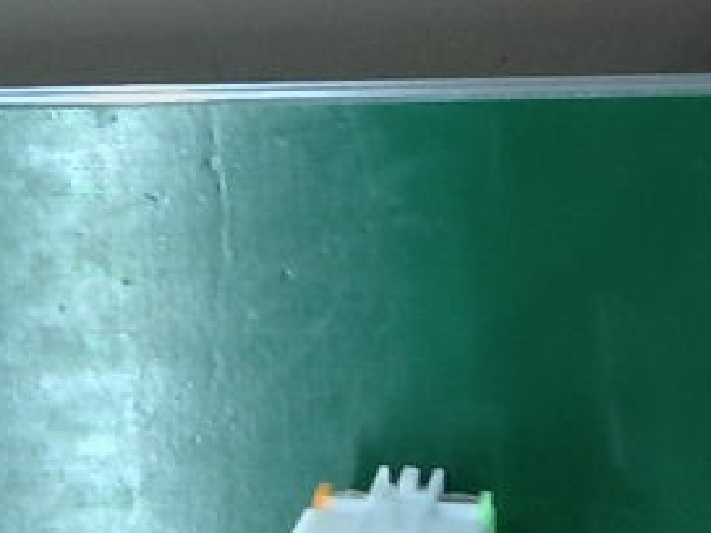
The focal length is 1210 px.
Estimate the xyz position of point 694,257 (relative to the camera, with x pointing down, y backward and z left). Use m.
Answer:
(-0.002, -0.203, -0.057)

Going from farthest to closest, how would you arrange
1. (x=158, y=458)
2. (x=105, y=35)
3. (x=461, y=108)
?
1. (x=105, y=35)
2. (x=158, y=458)
3. (x=461, y=108)

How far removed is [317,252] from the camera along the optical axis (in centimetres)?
21.6

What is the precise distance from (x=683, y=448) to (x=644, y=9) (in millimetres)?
100

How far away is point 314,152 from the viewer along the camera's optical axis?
0.212m

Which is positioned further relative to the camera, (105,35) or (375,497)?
(105,35)

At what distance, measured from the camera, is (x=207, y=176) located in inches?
8.54

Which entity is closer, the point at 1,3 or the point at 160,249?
the point at 160,249

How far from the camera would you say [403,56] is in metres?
0.270

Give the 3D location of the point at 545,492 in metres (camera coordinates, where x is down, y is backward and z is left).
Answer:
(0.040, -0.217, -0.034)

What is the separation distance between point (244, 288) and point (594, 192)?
2.56 inches

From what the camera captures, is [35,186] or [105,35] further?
[105,35]

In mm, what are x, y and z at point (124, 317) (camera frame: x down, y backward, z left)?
(9, -226, 43)

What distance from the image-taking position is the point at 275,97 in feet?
0.694

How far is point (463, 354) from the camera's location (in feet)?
0.705

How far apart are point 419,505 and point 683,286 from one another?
58 millimetres

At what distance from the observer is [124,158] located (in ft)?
0.719

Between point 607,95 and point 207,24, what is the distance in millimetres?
112

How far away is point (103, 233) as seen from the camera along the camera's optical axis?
22.3 centimetres

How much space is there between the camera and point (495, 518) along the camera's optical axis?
219 mm

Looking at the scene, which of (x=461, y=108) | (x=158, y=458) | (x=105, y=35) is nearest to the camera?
(x=461, y=108)

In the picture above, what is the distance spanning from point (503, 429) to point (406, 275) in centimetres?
3.2

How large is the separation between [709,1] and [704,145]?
71 millimetres
